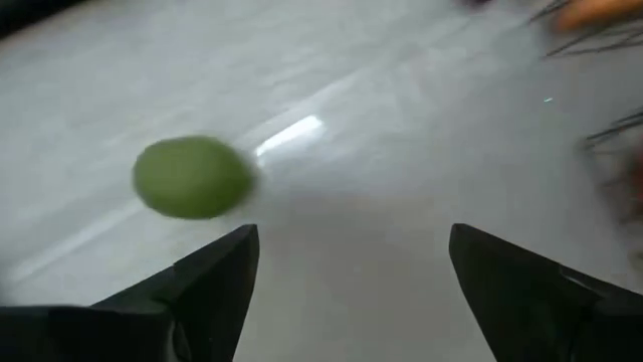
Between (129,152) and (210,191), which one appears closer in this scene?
(210,191)

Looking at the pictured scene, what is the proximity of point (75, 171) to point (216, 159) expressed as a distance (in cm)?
10.4

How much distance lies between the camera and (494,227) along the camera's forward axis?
219mm

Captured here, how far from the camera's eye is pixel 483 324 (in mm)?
88

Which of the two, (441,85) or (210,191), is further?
(441,85)

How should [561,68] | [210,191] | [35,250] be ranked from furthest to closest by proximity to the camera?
[561,68], [35,250], [210,191]

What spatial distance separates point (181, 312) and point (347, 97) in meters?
0.174

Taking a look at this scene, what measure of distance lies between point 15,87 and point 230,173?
0.488ft

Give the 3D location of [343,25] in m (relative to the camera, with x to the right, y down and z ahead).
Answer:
(0.012, -0.102, 0.209)

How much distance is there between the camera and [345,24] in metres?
0.209

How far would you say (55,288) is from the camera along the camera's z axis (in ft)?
0.643

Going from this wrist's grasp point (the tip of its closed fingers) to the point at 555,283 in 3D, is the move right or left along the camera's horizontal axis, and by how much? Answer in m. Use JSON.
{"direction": "right", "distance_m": 0.037}

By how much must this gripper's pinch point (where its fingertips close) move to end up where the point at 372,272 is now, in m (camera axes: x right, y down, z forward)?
(0.021, 0.038, 0.104)

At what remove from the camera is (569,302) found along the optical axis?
60 millimetres

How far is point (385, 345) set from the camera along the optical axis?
21.5cm

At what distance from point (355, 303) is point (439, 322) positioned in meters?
0.059

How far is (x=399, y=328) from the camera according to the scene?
0.215 metres

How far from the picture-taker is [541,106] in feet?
0.726

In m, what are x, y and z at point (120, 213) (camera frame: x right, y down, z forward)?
(-0.126, 0.018, 0.199)

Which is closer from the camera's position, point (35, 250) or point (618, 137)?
point (35, 250)

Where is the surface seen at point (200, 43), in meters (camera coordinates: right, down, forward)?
(-0.078, -0.088, 0.202)

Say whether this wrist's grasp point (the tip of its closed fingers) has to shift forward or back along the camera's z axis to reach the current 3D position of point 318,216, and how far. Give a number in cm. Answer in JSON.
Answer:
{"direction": "forward", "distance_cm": 10.1}

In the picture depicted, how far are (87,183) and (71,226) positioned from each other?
1.10 inches

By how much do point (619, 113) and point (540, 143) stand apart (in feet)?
0.209

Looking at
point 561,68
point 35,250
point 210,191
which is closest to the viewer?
point 210,191

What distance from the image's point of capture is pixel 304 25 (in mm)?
207

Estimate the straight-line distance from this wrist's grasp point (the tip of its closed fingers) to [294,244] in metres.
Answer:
0.105
